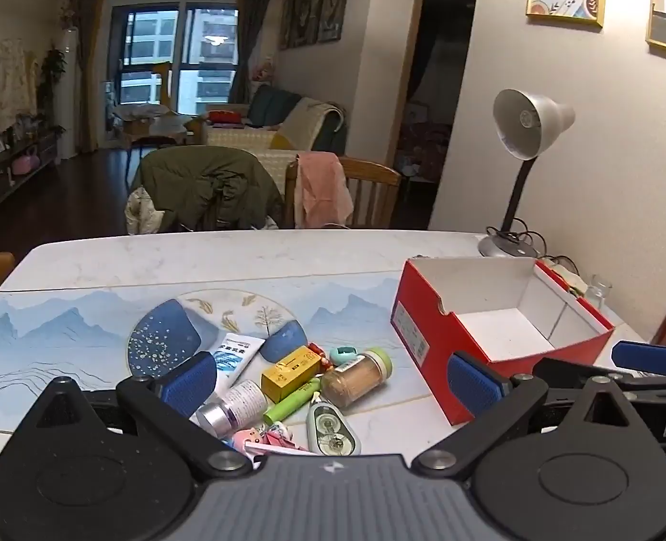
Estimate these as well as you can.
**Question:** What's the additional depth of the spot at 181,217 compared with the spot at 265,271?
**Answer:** Roughly 0.69 m.

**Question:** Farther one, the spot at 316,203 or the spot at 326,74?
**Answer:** The spot at 326,74 is further away.

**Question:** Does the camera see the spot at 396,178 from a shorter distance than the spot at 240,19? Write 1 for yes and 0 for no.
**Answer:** 1

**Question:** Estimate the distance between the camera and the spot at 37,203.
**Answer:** That's 2.45 m.

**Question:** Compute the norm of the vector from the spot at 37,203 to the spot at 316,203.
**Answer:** About 2.93 m, straight-line.

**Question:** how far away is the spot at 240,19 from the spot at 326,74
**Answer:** approx 2.49 m

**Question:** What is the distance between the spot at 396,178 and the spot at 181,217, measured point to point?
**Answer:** Roughly 0.86 m in a straight line.

